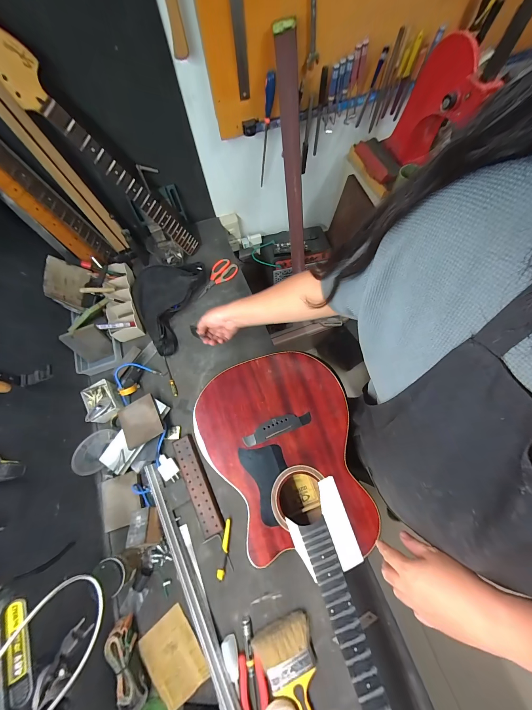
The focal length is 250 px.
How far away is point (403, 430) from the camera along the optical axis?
30.3cm

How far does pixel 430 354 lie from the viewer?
0.238m

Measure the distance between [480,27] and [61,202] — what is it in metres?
1.256

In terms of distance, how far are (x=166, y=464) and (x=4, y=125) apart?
877 millimetres

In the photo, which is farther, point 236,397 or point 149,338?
point 149,338

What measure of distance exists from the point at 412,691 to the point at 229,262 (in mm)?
1208

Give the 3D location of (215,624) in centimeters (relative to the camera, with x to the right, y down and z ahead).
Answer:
(-11.1, 59.5, 54.6)

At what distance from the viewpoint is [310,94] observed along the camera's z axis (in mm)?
689

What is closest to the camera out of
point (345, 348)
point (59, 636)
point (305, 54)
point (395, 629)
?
point (59, 636)

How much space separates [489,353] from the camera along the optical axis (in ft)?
0.635

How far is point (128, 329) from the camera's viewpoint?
0.773m

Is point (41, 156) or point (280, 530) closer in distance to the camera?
point (280, 530)

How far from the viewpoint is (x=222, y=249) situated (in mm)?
1025

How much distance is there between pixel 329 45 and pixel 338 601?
1.204 m

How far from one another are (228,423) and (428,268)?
504 mm

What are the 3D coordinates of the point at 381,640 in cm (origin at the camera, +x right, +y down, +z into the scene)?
(25.1, 62.2, 53.8)

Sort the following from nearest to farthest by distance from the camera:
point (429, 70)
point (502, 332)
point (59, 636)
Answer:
point (502, 332), point (59, 636), point (429, 70)

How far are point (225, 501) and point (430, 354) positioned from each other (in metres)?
0.593

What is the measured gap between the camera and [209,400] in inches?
24.13

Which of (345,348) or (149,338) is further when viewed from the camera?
(345,348)

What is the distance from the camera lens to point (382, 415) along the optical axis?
0.343 m

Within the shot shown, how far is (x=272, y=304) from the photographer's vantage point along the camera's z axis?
1.816 feet

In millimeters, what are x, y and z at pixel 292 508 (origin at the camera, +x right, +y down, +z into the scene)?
(66, 383, 615)
